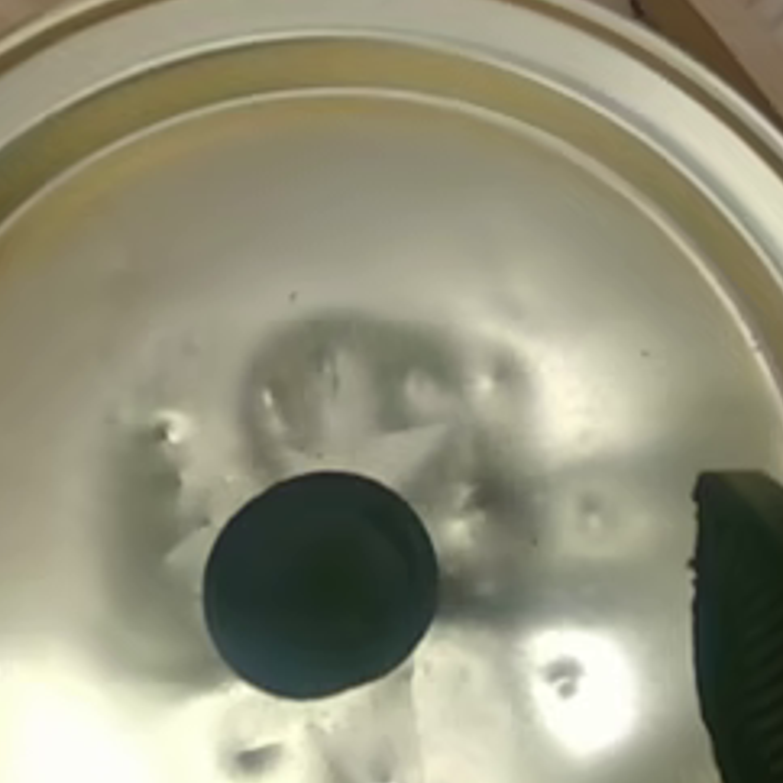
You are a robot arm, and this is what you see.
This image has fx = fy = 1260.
Question: Do you know how wide the black knob at [321, 584] is, in inches?
Answer: 1.1

Question: Please compare the gold lid at [493, 305] and the black knob at [321, 584] and say which is nearer to the camera.
Answer: black knob

Question: How far from the gold lid at [493, 305] is the black knob at [321, 584], in inches?
Answer: 1.9

